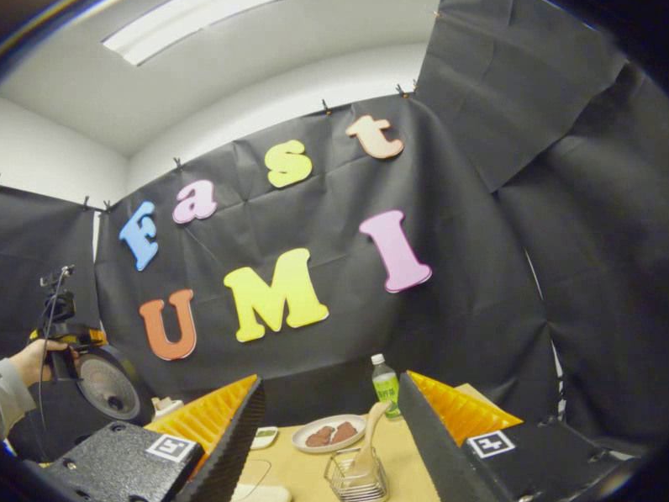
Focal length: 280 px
In terms of distance from the camera, does the small dish seen at (264, 437) exceed the raised lid seen at (108, 388)?
Yes
Of pixel (93, 331) and the green bottle seen at (383, 384), which sits deeper in the scene?
green bottle seen at (383, 384)
Work out how far the green bottle seen at (383, 384) is from the raised lid seen at (108, 388). (in cm) A rough figure will do. Leave out the unit.
66
Compute the depth of the wooden spoon seen at (369, 435) in camera coordinates. (in cm) A rough figure will do. Leave out the unit.
33
Which is nearer in depth, pixel (266, 110) or pixel (250, 466)?
pixel (250, 466)
From the camera's point of view, how much farther is pixel (112, 213) than pixel (342, 217)? (in cm) A rough figure will do. Leave out the unit.
17
Depth estimate for pixel (473, 318), please. (in cm) A rough figure will do. Leave out the unit.
79
